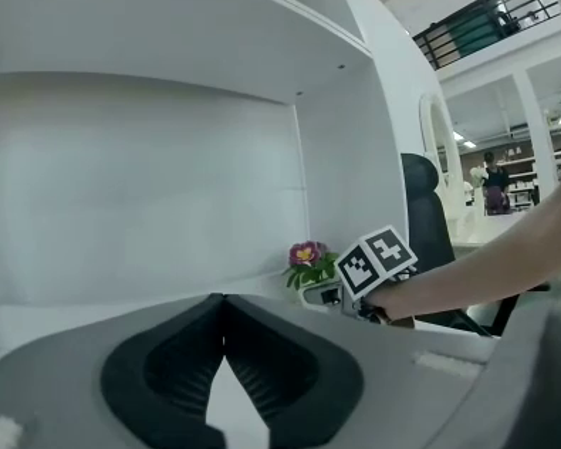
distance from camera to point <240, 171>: 0.476 metres
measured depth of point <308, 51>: 0.321 metres
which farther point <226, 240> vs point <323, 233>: point <323, 233>
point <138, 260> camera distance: 0.352 metres
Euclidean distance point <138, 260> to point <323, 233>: 0.423 metres
